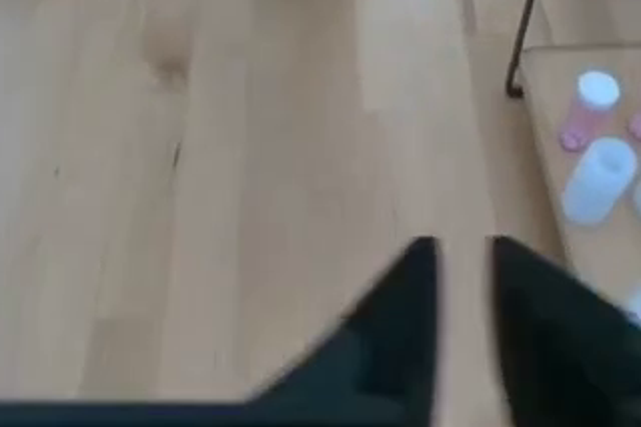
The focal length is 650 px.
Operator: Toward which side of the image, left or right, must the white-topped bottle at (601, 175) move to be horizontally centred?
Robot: Left.
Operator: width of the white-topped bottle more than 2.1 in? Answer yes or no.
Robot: No.
